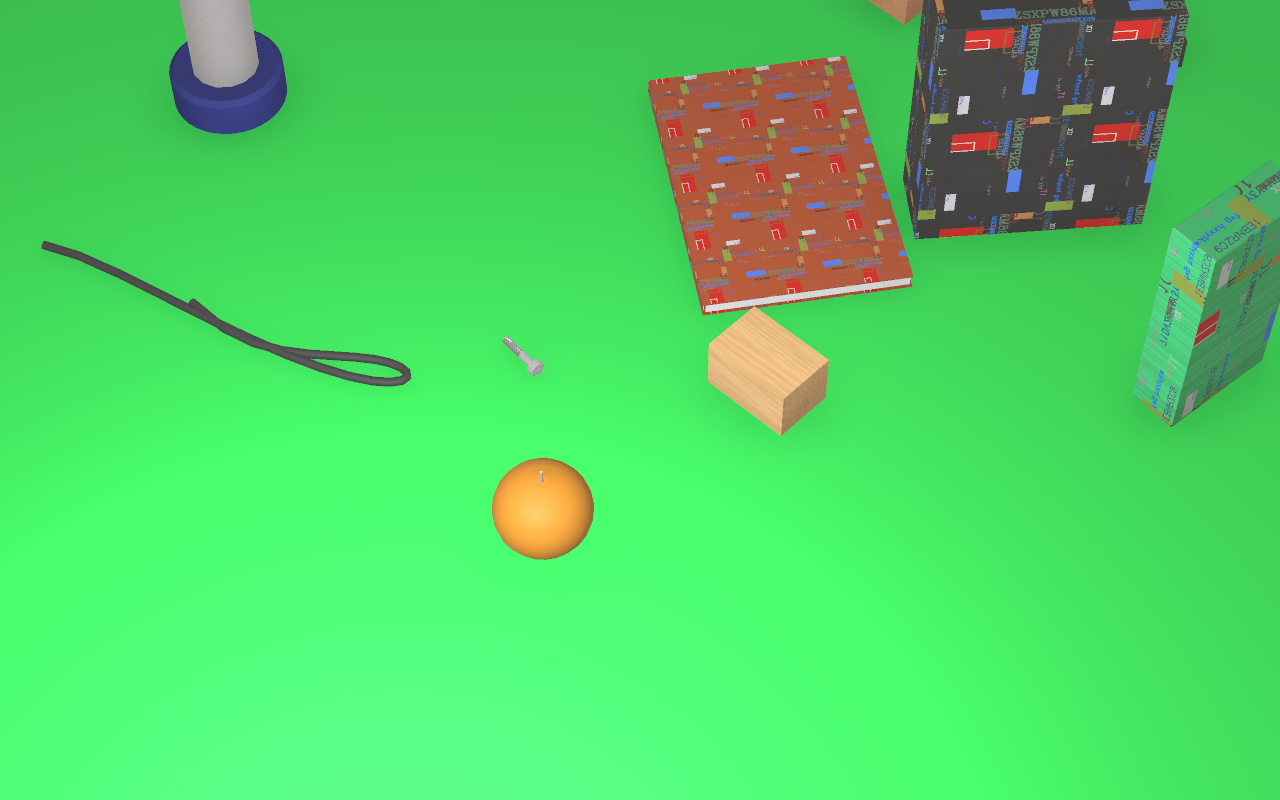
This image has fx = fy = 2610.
**Question:** Estimate depth: the box seen at 1214,298.
**Answer:** 1.67 m

**Question:** The block seen at 767,370 — depth?
**Answer:** 1.75 m

**Question:** If I'm looking through this camera, how far away is the surface at 151,290?
**Answer:** 1.84 m

**Question:** What's the distance from my viewpoint to the surface at 795,86?
**Answer:** 1.95 m

